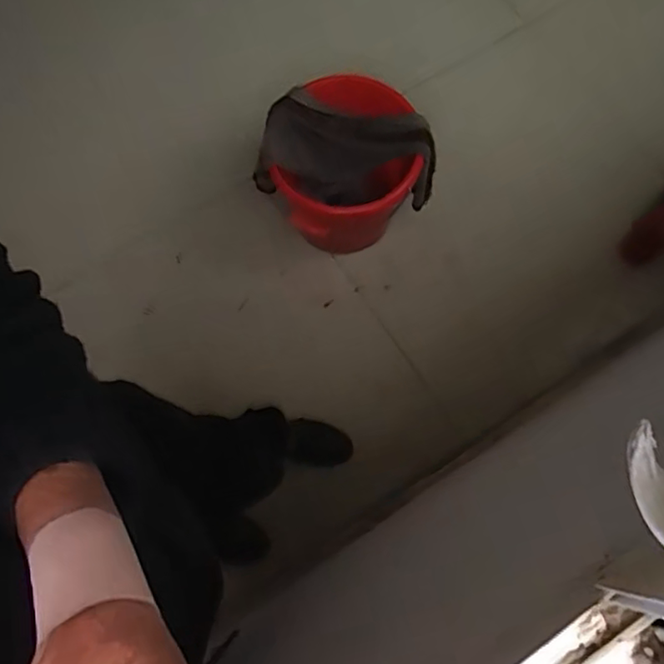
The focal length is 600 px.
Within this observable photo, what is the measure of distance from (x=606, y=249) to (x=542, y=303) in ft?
0.668

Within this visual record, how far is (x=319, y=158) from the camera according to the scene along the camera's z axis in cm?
115.9

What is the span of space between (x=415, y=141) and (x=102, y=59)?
2.026 feet

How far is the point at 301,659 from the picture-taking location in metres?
0.870

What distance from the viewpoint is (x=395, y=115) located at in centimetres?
116.2

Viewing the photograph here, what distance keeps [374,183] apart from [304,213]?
0.174 m

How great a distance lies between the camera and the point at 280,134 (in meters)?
1.131

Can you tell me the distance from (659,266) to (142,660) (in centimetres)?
152.8

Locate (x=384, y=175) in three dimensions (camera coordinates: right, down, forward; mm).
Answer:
(109, -320, 1233)

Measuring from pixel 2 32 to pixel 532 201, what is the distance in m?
1.268

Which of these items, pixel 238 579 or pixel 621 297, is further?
pixel 621 297

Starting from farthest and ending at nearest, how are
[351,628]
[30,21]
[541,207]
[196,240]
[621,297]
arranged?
[541,207] → [621,297] → [196,240] → [30,21] → [351,628]

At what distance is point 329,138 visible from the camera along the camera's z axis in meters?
1.130

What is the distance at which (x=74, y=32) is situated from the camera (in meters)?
1.108

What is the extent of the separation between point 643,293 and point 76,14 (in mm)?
1354

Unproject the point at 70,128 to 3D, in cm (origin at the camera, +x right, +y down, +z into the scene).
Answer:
(-58.6, -45.7, 134.8)

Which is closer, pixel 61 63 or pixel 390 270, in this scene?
pixel 61 63

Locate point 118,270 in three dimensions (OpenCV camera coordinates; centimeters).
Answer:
(-48.1, -13.8, 135.3)

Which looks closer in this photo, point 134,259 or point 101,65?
point 101,65

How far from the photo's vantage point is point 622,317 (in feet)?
4.793

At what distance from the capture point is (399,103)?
1160 millimetres

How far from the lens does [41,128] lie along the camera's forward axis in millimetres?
1310

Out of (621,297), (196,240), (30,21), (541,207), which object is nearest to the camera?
(30,21)
